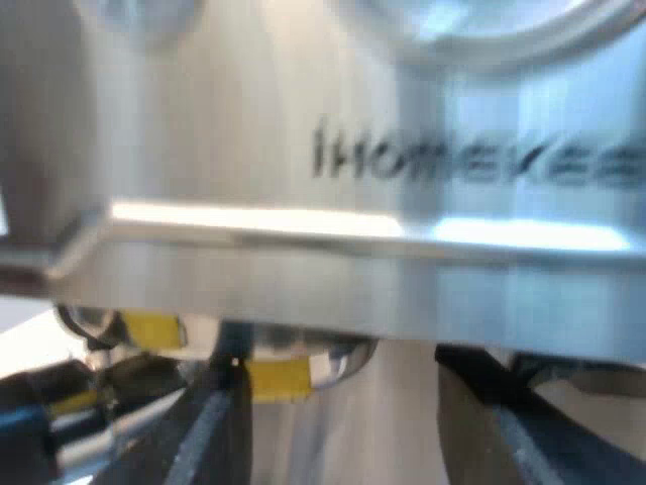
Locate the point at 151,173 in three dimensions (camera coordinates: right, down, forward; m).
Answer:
(-0.028, -0.013, 0.097)

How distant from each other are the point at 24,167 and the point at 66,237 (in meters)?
0.013

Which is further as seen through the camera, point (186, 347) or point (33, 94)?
point (186, 347)

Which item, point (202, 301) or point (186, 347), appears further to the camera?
point (186, 347)

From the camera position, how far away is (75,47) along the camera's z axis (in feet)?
0.307

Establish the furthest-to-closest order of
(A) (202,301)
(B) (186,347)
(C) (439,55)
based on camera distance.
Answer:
(B) (186,347)
(A) (202,301)
(C) (439,55)

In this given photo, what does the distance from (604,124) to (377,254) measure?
0.113 ft

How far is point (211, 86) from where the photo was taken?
0.090 metres

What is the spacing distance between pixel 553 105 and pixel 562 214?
0.014 meters

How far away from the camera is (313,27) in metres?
0.083

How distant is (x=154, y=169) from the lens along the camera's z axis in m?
0.097

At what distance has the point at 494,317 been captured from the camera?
0.089 m

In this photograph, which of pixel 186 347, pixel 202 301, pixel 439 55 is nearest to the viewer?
pixel 439 55

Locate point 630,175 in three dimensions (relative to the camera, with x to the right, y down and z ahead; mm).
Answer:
(37, -10, 78)

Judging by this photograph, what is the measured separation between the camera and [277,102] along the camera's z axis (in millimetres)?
88

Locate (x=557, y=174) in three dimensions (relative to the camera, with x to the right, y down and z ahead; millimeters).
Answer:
(29, -10, 80)

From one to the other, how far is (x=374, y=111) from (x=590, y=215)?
0.104ft

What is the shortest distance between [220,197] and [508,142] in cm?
4.3

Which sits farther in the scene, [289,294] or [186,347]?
[186,347]

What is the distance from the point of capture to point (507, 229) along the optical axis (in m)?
0.084

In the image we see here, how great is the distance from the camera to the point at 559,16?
74mm

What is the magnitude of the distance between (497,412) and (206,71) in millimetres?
65

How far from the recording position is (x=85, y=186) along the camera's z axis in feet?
0.332
